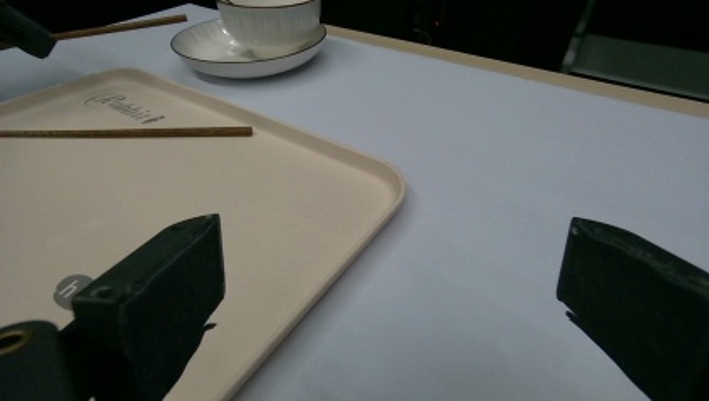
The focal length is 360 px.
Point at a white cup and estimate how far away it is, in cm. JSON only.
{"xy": [270, 20], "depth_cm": 37.6}
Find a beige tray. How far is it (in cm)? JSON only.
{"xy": [276, 201], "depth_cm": 25.1}
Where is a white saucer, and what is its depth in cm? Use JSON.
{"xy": [209, 50], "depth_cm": 42.9}
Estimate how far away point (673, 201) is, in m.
0.252
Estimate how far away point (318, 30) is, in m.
0.419
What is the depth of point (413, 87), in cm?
38.2
